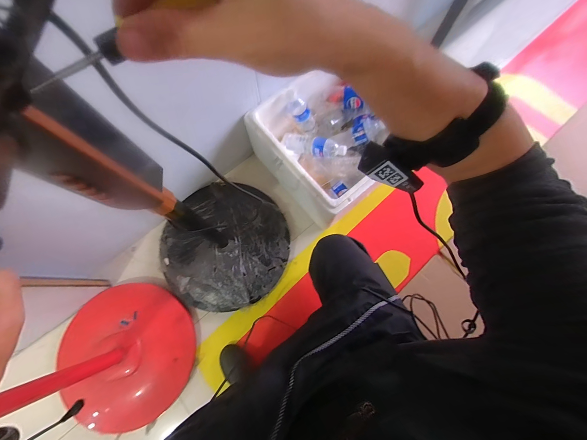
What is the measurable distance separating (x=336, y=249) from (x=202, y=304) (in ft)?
1.57

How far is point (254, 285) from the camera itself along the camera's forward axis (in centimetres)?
80.7

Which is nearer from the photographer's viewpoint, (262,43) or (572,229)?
(262,43)

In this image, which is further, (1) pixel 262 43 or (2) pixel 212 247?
(2) pixel 212 247

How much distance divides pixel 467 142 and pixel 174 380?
0.95 meters

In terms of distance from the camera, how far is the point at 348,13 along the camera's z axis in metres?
0.13

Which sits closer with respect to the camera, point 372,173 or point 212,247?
point 372,173

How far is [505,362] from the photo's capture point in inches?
8.12

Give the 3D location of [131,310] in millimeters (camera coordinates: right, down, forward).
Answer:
(-534, 300, 825)

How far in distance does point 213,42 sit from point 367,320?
526 mm

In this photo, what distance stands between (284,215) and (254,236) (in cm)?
14.4

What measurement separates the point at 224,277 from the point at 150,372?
1.179 ft

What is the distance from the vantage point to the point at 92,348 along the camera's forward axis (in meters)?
0.81

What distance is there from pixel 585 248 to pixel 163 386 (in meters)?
0.97

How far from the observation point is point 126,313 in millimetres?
822

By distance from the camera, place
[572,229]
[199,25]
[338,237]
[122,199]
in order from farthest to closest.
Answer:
[338,237]
[122,199]
[572,229]
[199,25]

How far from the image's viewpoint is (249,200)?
875mm

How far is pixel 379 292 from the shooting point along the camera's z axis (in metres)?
0.57

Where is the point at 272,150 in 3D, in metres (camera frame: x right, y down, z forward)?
(-0.064, -0.208, 0.747)

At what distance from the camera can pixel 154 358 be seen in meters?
0.77

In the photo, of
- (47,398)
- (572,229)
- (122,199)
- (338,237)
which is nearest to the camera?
(572,229)

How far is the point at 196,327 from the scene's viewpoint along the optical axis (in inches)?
32.58

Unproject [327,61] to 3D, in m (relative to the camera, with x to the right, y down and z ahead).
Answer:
(0.019, -0.090, 0.141)
